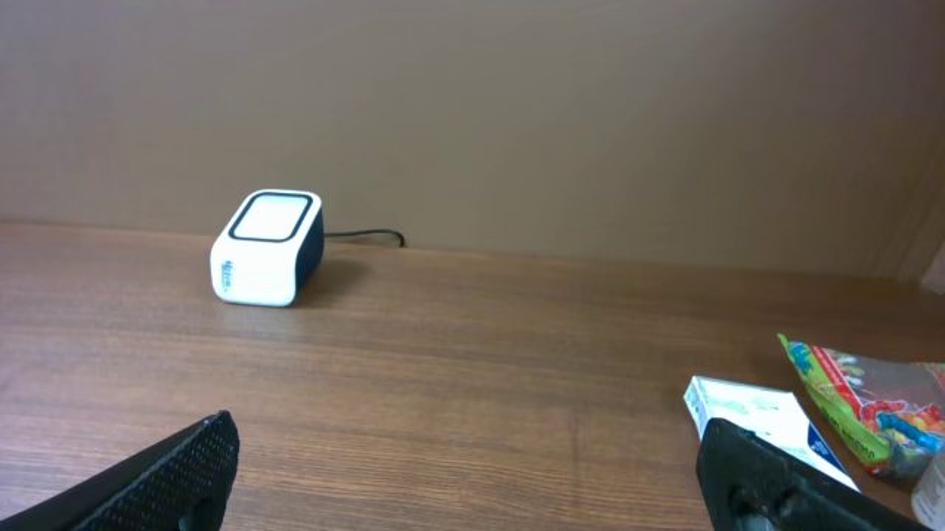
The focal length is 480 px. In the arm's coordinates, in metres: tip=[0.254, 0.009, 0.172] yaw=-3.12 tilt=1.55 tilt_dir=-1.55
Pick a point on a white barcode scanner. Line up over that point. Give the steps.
White barcode scanner: pixel (267, 250)
Going straight down, the gripper lands: below the picture
Offset right in the picture: about -0.197 m
Offset up in the picture: about 0.364 m
Picture right, in the arm's axes = (cos(yaw), sin(yaw)) = (cos(-3.12), sin(-3.12)) = (-1.000, -0.022)
Picture up, in the arm's axes = (-sin(yaw), cos(yaw)) = (0.022, -1.000)
Move = offset right * picture right + offset up * picture up = -0.197 * (-1.000, -0.022) + 0.364 * (0.022, -1.000) = (0.205, -0.360) m
Target = tip + move = (0.254, 0.009) + (0.205, -0.360) = (0.459, -0.351) m
Distance to move = sqrt(0.205^2 + (-0.360)^2) = 0.414 m
Lined up already (within 0.02 m)? 0.414 >= 0.02, so no
